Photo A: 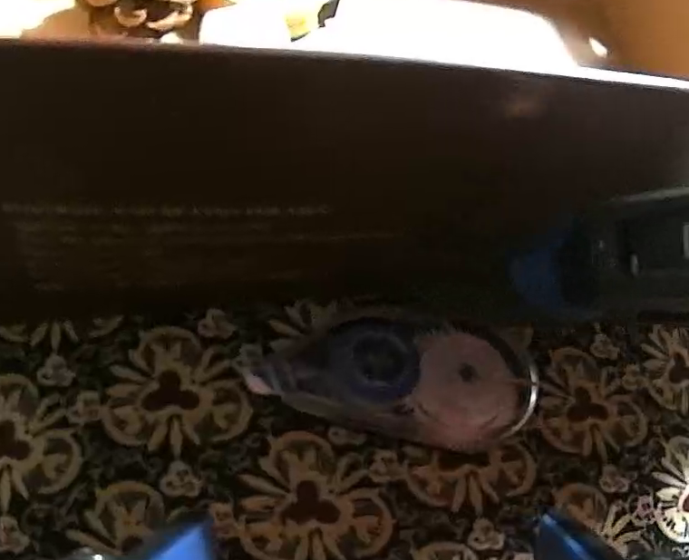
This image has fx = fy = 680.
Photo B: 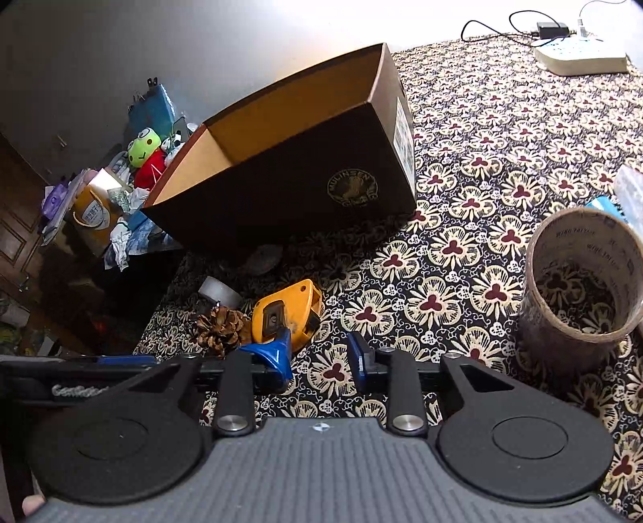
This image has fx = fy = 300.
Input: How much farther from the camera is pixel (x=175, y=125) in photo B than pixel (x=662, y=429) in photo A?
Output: 52.8cm
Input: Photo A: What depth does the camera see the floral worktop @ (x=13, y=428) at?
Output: ~17.0cm
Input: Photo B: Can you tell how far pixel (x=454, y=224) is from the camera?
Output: ~23.6cm
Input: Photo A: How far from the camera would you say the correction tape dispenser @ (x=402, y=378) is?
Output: ~19.5cm
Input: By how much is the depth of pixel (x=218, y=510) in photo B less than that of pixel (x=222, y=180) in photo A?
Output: 10.8cm
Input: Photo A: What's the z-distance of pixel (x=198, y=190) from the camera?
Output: ~14.2cm
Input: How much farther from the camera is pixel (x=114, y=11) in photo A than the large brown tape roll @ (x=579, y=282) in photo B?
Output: 9.3cm
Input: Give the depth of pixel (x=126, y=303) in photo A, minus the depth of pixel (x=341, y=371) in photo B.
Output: -2.9cm
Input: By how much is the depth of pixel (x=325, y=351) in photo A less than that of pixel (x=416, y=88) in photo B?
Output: 18.7cm
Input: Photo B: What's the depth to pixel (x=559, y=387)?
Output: ~12.9cm
